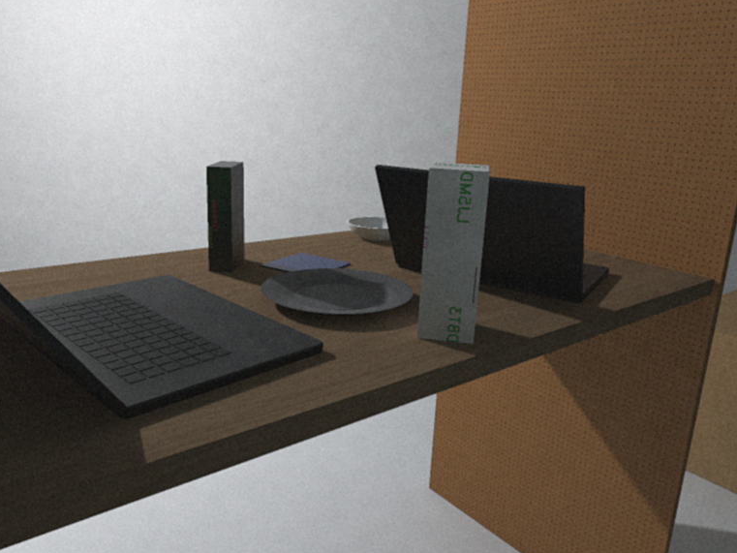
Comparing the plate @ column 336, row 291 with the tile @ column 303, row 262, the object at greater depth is the tile.
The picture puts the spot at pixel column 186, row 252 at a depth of 43.1 inches.
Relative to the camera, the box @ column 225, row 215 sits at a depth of 37.7 inches.
